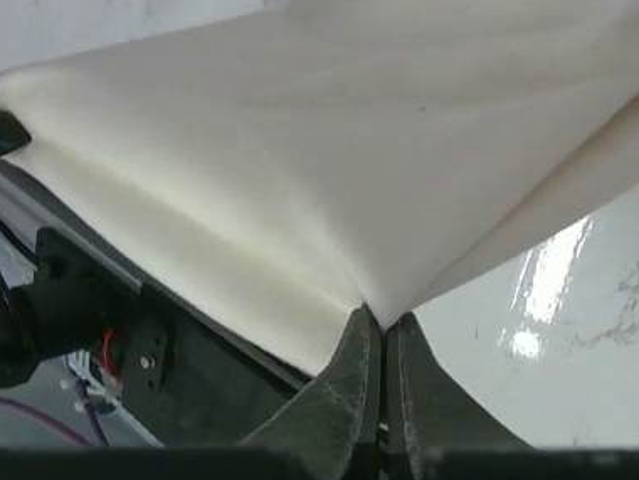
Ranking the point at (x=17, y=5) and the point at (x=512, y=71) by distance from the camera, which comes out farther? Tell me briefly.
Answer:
The point at (x=17, y=5) is deeper.
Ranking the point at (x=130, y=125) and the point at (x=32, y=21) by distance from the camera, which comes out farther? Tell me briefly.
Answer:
The point at (x=32, y=21) is deeper.
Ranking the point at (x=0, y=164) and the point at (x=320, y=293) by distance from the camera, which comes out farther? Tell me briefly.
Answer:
The point at (x=0, y=164) is deeper.
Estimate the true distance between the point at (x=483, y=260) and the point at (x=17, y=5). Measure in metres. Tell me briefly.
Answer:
Close to 0.58 m.
